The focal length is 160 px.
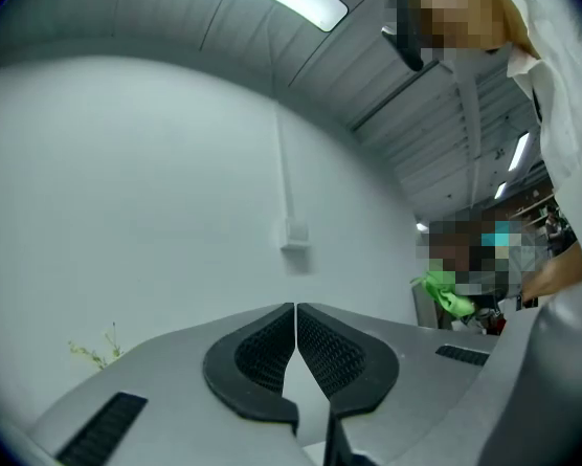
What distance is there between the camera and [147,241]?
10.83 inches

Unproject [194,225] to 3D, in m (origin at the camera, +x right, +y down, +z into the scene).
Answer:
(-0.233, -0.016, 0.347)

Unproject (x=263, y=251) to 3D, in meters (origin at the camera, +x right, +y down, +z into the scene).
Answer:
(-0.077, 0.053, 0.433)

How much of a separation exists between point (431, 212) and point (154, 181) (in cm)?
488.8

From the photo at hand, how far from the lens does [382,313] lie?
2.145 feet

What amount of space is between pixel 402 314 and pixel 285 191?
95.4cm

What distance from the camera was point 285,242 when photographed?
44.7cm

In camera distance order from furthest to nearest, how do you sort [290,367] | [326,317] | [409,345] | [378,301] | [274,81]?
1. [274,81]
2. [378,301]
3. [290,367]
4. [326,317]
5. [409,345]

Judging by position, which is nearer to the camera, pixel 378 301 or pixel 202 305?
pixel 202 305

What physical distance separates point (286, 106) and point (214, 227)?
0.904m

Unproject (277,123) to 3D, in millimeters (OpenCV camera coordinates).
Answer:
(-67, -553, 695)

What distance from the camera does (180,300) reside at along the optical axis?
11.08 inches

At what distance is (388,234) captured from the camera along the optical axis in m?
0.992

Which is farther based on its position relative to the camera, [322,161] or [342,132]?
[342,132]

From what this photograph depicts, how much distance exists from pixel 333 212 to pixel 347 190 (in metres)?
0.244

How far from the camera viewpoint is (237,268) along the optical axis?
377 mm

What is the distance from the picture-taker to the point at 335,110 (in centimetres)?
119.8

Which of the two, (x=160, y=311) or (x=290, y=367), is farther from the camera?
(x=290, y=367)

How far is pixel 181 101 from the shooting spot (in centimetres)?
41.3

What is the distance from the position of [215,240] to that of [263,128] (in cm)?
54.4

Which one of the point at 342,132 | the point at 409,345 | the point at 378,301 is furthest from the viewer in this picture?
the point at 342,132

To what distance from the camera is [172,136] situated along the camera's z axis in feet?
1.205

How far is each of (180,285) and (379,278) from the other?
0.825 metres
